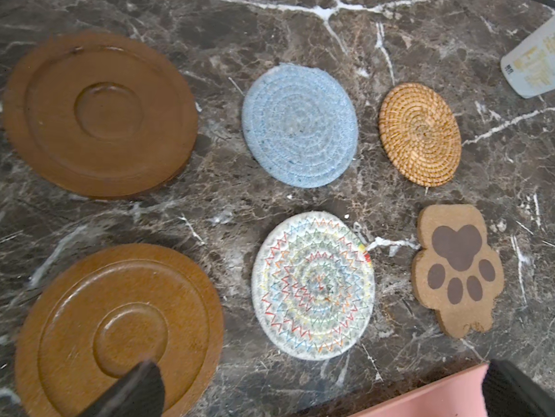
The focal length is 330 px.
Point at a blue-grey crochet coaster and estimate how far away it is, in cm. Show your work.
Location: (297, 113)
Opposite edges: (290, 184), (309, 68)
Size in pixels = √((309 - 290)² + (184 - 68)²) = 118 px
Real size ≈ 10.4 cm
Depth = focal length × real size / size in pixels = 330 × 10.4 / 118 = 29.1 cm
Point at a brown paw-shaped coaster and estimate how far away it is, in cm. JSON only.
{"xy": [456, 269], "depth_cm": 32.3}
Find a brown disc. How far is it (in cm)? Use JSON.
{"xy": [132, 305], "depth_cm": 20.5}
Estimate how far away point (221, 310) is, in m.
0.222
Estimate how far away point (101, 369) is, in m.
0.191
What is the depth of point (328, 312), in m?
0.259
